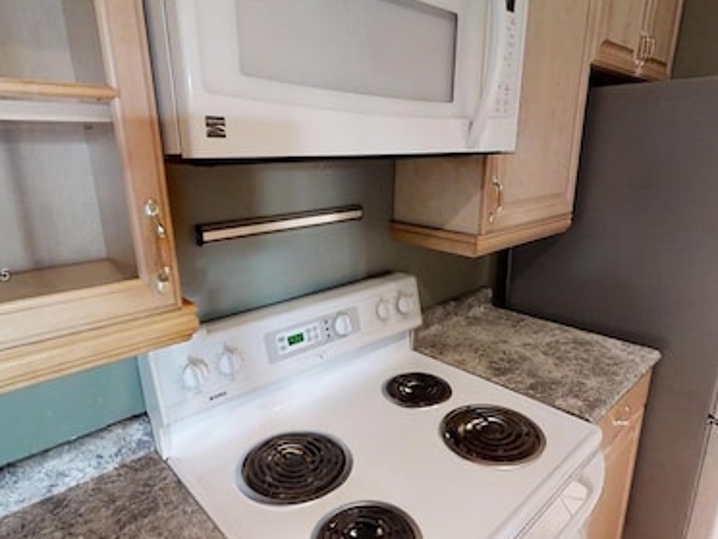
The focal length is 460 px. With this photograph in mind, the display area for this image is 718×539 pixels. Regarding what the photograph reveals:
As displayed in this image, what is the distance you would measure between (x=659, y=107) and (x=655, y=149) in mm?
113

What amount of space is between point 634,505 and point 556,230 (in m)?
0.96

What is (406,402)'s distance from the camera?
3.62 ft

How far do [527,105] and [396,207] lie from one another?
424 millimetres

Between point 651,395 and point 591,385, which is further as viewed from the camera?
point 651,395

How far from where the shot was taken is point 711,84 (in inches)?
45.2

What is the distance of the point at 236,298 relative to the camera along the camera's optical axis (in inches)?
41.4

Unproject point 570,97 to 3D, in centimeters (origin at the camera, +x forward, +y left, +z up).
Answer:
(119, -56, 45)

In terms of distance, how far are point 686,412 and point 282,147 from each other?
4.59ft

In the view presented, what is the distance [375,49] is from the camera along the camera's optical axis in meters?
0.75

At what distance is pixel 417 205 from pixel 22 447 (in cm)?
97

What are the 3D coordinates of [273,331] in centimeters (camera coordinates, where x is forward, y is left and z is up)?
(103, 19, -14)

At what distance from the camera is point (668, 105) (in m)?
1.23

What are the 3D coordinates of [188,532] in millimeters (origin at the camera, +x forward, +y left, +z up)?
(754, 272, -422)

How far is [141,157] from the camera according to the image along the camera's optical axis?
580 mm

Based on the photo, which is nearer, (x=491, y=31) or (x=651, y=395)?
(x=491, y=31)

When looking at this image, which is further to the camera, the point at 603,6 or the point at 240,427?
the point at 603,6

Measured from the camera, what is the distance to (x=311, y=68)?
2.20ft

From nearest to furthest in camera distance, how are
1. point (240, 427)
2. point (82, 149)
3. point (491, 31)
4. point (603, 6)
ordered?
point (82, 149) < point (491, 31) < point (240, 427) < point (603, 6)

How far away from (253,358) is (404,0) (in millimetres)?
736

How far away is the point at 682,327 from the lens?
4.22 feet

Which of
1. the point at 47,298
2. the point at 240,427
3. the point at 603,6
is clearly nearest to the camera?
the point at 47,298

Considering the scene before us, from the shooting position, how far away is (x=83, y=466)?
87cm
